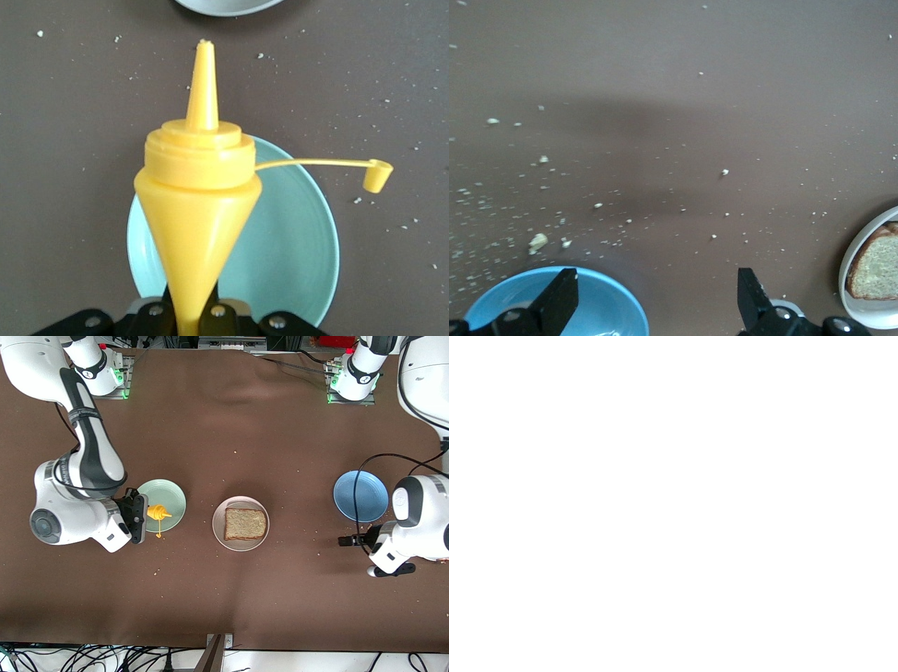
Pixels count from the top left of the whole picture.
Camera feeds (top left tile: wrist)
- Estimate, in the real 3D scene, the distance from the spot at pixel (385, 265) to the yellow squeeze bottle located at (198, 200).
(A) 39.0 cm (B) 67.5 cm (C) 22.5 cm
- C
- What's the distance to the little cap located at (376, 176) from the camera position?
(A) 8.6 cm (B) 28.0 cm (C) 15.5 cm
- B
- For this photo, is the spot at pixel (309, 202) or the spot at pixel (220, 195) closer to the camera?
(A) the spot at pixel (220, 195) (B) the spot at pixel (309, 202)
- A
- the spot at pixel (170, 61) vs the yellow squeeze bottle located at (198, 200), which is further away
(A) the yellow squeeze bottle located at (198, 200) (B) the spot at pixel (170, 61)
- B
- If I'm looking through this camera, how far away is the spot at pixel (385, 265)?
(A) 28.1 cm (B) 39.4 cm (C) 20.1 cm
- A
- How far off is the spot at pixel (393, 115) from whoever took this picture?
(A) 27.9 cm (B) 15.8 cm
- A
- I'd like the distance from the camera to the spot at pixel (341, 292).
(A) 29.4 cm (B) 15.2 cm
- A
- Checking: how far is the spot at pixel (391, 303) from my camera right now?
(A) 17.6 cm (B) 27.9 cm
- B
